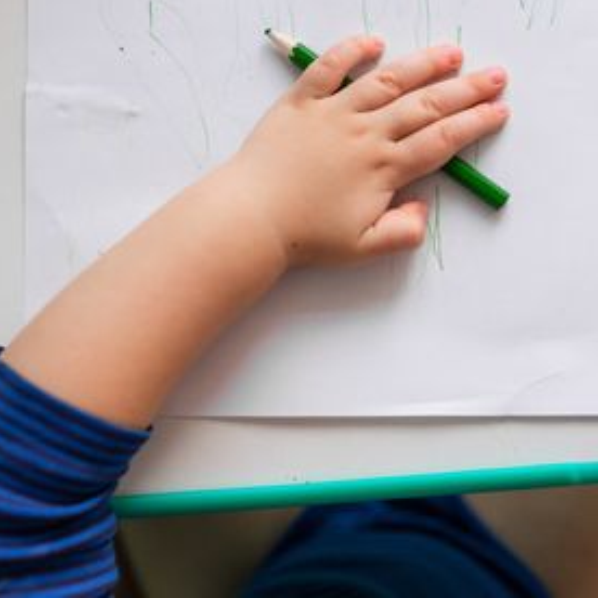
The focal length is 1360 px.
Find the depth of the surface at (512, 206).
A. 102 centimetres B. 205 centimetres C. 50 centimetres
C. 50 centimetres
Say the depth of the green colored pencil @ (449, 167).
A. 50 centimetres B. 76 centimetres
A. 50 centimetres
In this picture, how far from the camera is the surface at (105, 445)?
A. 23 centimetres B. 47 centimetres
B. 47 centimetres
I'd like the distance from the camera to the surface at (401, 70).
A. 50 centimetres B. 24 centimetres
A. 50 centimetres
